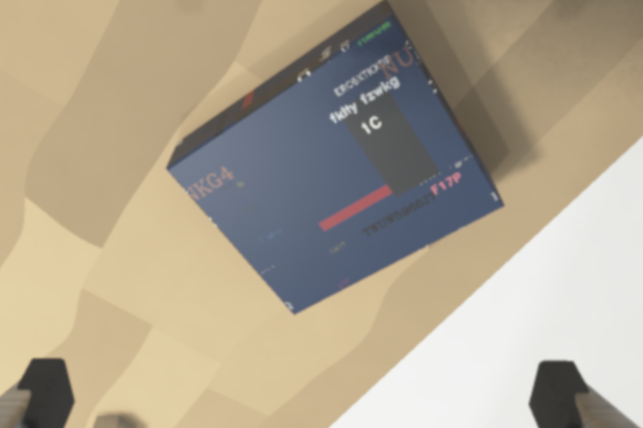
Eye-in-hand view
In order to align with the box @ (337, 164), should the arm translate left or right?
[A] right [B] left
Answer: A
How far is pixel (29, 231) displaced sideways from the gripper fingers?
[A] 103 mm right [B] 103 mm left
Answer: B
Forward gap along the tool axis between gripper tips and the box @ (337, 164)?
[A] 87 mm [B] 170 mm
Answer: A
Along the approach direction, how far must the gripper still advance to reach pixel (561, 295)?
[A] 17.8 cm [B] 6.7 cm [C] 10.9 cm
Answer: C
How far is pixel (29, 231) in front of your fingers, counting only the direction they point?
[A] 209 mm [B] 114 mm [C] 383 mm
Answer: B
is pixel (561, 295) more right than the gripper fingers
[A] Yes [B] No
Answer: A
